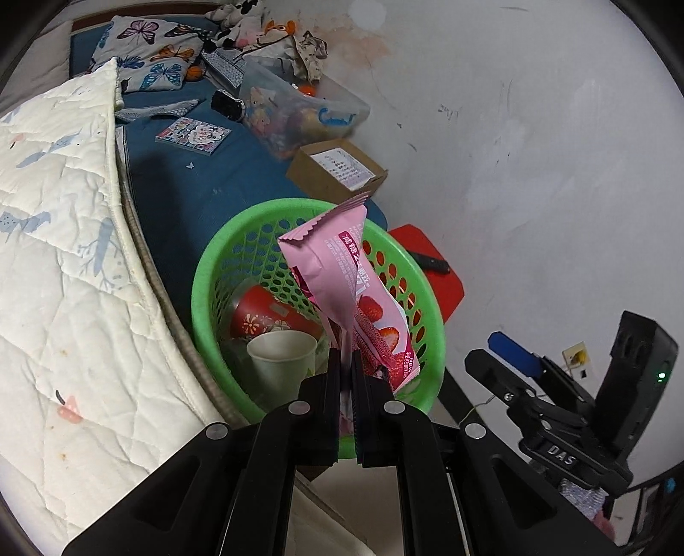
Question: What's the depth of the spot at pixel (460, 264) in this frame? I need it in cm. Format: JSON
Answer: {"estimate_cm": 78.8}

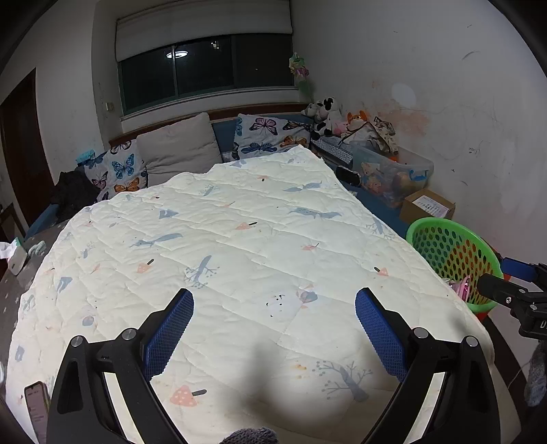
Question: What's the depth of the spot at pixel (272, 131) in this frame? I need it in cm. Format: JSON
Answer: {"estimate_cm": 146.1}

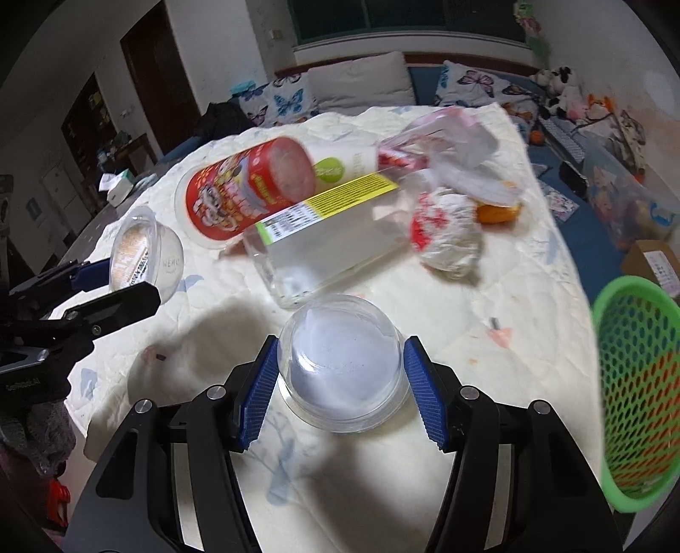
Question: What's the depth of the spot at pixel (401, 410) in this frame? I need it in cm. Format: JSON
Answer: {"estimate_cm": 12.8}

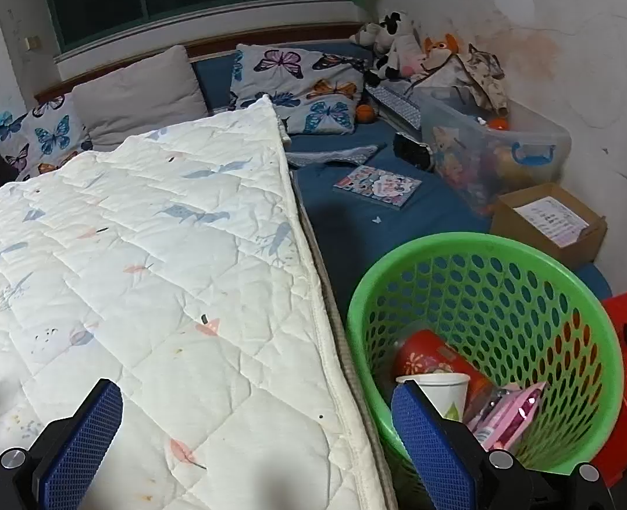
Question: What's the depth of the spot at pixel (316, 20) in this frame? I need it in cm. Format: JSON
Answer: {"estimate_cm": 197.2}

